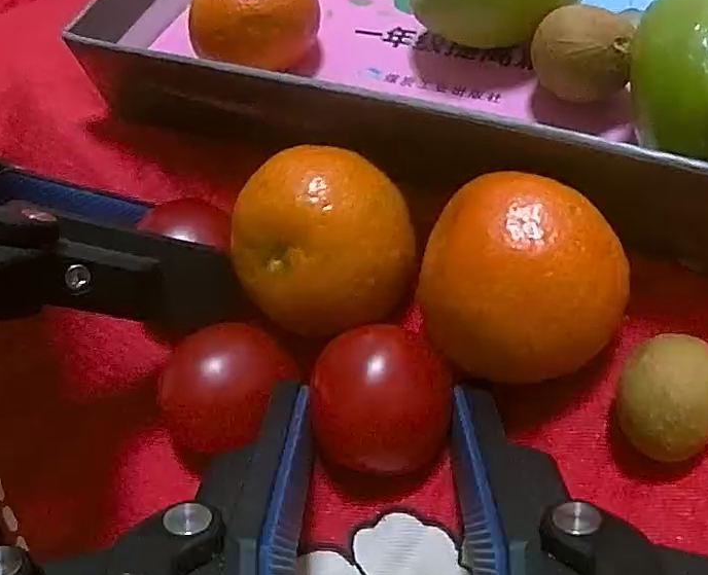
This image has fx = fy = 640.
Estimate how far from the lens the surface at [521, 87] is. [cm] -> 15.7 cm
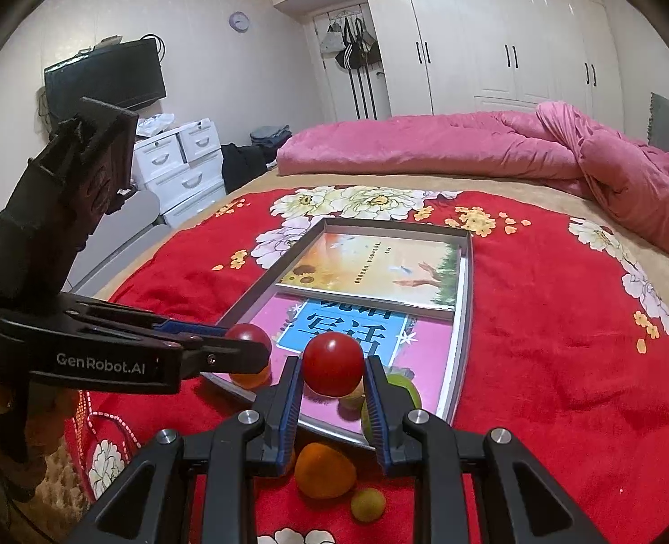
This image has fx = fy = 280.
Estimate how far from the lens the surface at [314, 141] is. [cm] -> 82.7 cm
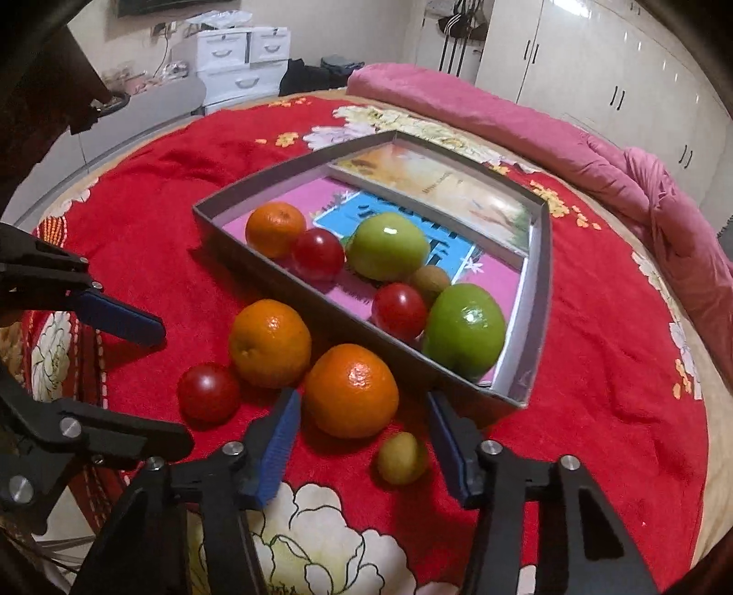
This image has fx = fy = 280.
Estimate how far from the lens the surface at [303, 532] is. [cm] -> 9.1 cm
